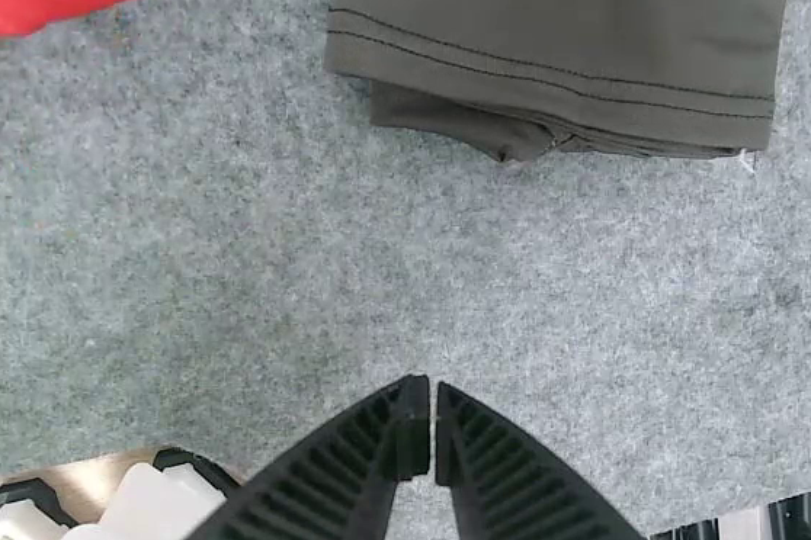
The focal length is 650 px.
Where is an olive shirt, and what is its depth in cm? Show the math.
Location: (579, 15)
Edge pixels: (326, 51), (778, 51)
Apparent size = 778 - 326 = 452 px
True size ≈ 15.4 cm
Distance = focal length · true size / apparent size = 650 · 15.4 / 452 = 22.1 cm
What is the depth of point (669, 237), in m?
0.28
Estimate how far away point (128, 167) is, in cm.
22.5
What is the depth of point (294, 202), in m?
0.24
